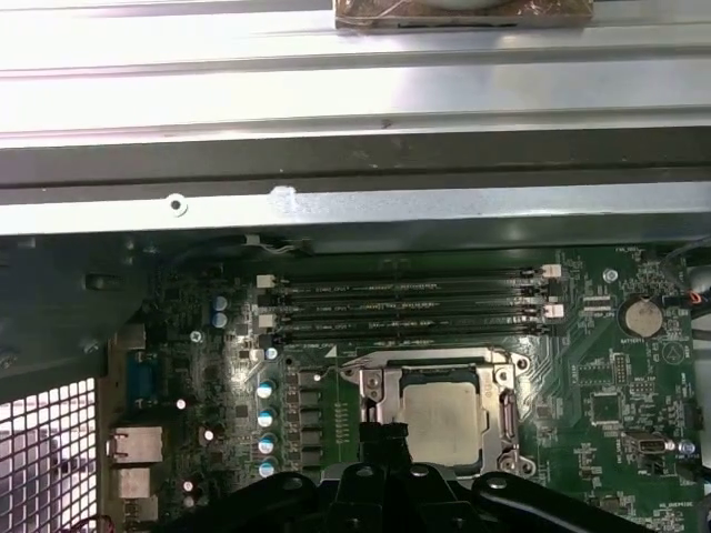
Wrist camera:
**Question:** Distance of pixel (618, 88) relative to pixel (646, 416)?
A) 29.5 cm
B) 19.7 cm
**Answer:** B)

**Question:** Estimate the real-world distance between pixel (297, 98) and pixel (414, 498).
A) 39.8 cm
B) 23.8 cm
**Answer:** B)

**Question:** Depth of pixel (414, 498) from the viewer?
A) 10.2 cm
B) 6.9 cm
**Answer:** A)

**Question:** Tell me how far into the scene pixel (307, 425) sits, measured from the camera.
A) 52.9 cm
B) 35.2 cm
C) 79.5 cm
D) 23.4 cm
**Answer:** D)

